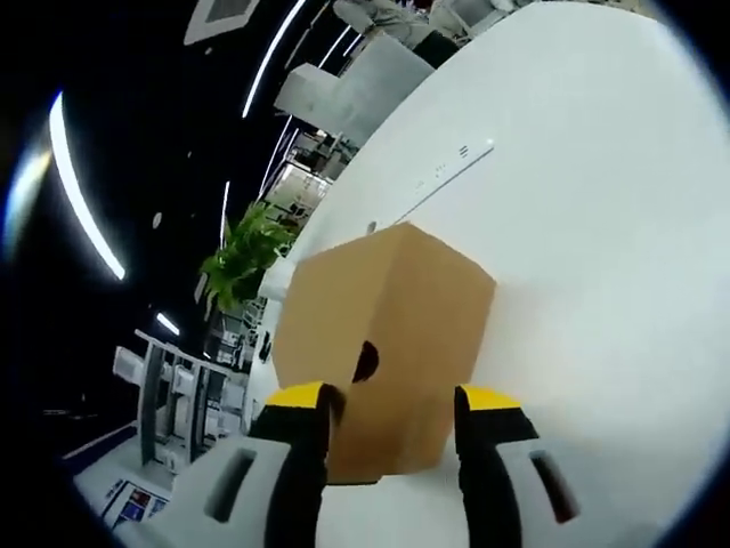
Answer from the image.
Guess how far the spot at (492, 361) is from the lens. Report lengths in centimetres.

15.4

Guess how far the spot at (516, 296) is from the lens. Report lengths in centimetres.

15.7

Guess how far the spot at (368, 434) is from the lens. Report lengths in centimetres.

10.7

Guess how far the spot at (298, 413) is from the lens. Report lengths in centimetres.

7.9

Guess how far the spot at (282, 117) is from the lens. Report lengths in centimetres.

406.9

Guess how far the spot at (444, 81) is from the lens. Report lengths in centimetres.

42.6

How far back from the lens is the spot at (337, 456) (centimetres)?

9.8

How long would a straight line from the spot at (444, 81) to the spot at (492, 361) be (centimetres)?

62.0

